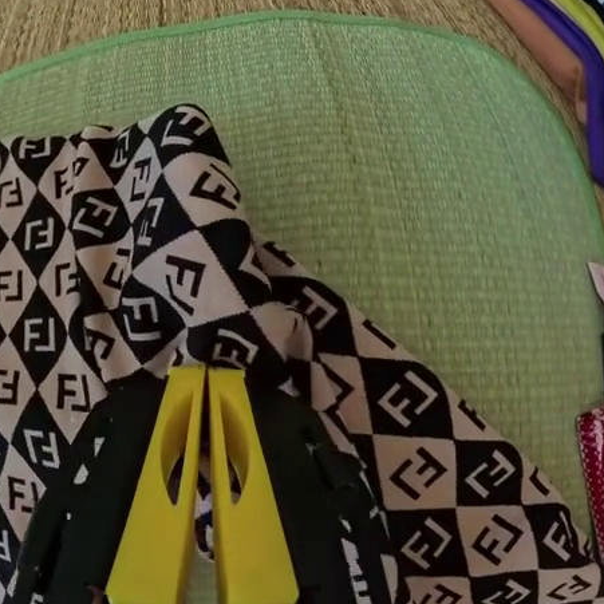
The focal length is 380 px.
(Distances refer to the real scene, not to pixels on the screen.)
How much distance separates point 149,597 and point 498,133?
288mm

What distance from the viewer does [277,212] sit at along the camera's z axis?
7.80 inches

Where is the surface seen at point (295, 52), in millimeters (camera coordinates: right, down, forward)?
(5, -165, 229)

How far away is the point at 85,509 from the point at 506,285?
0.719ft

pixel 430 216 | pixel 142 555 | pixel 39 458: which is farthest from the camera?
pixel 430 216

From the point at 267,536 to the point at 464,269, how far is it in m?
0.18

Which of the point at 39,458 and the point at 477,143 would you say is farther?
the point at 477,143

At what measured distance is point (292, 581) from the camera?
2.18 inches

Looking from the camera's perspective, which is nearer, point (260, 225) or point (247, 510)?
point (247, 510)

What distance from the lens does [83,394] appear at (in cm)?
15.6

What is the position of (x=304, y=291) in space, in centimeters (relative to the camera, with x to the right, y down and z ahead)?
(0.1, -0.5, 18.1)

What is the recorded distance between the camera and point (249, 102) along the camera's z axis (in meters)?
0.22

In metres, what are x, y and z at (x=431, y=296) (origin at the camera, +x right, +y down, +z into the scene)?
(0.068, -0.004, 0.195)

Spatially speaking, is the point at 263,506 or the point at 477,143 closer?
the point at 263,506

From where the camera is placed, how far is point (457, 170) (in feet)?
0.71

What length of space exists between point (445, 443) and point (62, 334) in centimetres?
19.9

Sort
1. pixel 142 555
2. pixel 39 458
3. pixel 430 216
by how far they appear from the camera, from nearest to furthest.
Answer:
pixel 142 555, pixel 39 458, pixel 430 216

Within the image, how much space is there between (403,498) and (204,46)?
0.30m

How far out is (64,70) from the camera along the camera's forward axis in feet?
0.73

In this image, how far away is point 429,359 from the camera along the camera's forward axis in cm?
18.8

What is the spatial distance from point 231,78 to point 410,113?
111 millimetres

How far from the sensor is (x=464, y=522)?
6.32 inches

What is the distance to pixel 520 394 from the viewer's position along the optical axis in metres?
0.19
